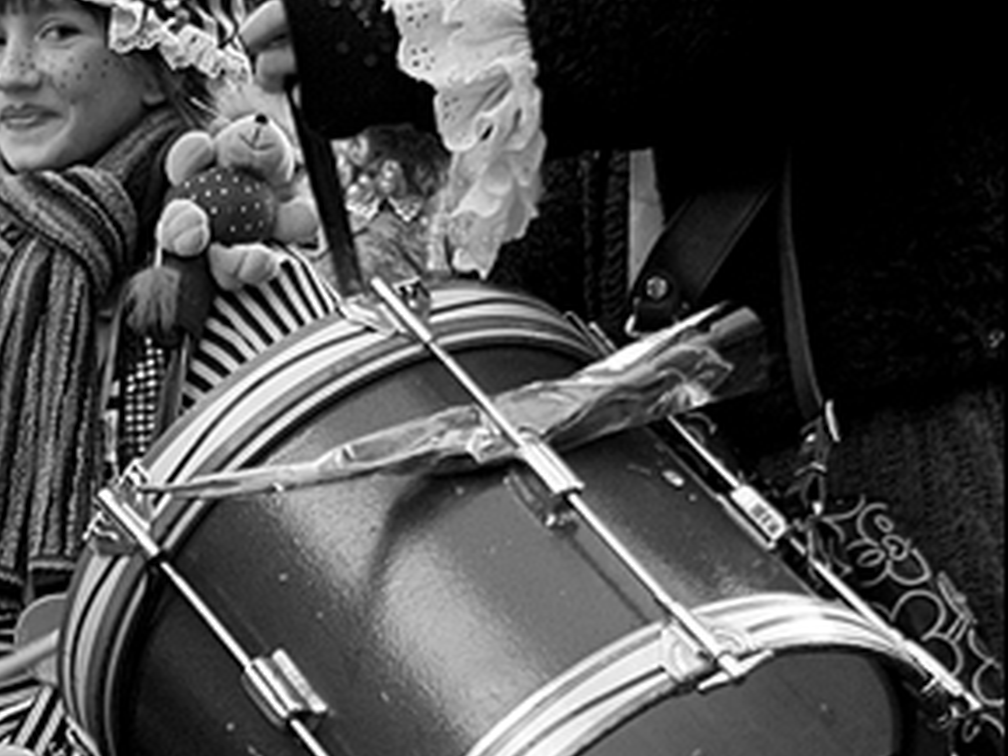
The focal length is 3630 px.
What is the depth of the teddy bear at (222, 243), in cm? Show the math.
Edges: (193, 130), (193, 343)
Physical size ≈ 20.5 cm
Size in the image = 343 − 130 = 213 px
Depth = focal length × physical size ÷ size in the image = 3630 × 20.5 ÷ 213 = 349.4 cm
